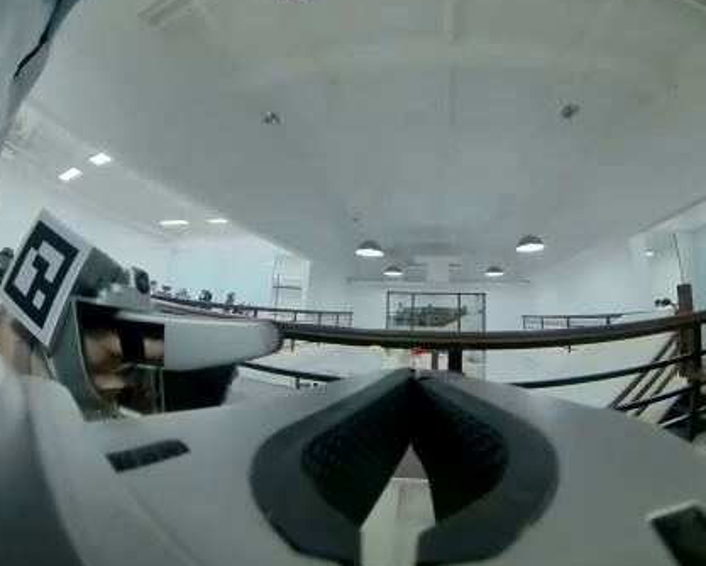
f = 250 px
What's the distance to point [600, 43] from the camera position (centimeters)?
About 101.2 cm from the camera.

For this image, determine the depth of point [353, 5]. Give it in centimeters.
Somewhere near 146.5 cm.

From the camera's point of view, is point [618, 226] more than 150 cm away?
yes

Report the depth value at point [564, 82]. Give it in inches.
I'd say 63.7 in.

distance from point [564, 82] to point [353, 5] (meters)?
I get 2.384 m.

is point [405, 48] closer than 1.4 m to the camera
no

